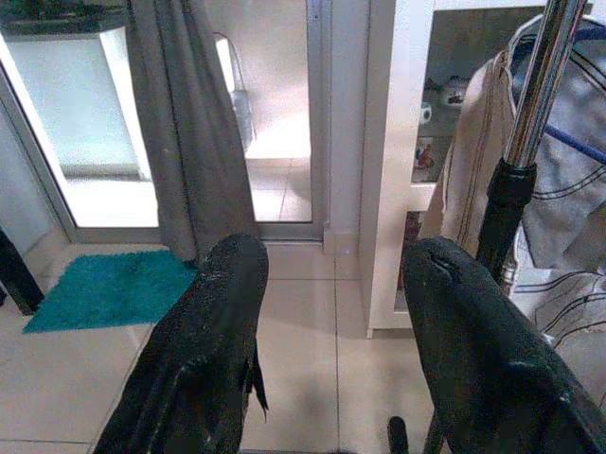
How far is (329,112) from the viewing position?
1060 millimetres

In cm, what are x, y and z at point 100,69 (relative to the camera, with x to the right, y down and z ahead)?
(-60.1, -46.4, 113.0)

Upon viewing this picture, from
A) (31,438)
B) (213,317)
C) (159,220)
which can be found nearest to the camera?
(213,317)

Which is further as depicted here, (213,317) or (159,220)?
(159,220)

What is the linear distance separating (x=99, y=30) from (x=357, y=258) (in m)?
1.000

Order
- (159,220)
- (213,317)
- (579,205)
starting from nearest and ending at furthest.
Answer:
(213,317)
(579,205)
(159,220)

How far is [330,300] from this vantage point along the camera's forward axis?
1169 mm

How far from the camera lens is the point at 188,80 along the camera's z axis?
86.5cm

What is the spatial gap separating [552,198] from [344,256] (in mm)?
963

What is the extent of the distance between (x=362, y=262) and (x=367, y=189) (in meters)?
0.263

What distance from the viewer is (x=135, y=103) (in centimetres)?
92.4

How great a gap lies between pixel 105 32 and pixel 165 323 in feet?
4.068

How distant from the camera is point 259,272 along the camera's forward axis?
0.284ft

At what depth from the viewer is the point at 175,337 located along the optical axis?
0.200 feet

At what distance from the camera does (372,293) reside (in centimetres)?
95.2

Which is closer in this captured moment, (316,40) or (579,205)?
(579,205)

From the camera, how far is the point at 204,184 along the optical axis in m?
1.016

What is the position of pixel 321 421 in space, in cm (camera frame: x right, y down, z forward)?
(3.7, 44.2, 87.3)

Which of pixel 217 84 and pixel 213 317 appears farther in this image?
pixel 217 84

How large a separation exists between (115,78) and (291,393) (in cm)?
101.5

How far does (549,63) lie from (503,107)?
0.066 m

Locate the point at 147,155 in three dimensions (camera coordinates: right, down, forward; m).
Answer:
(-0.404, -0.183, 0.985)

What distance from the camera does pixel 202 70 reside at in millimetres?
864
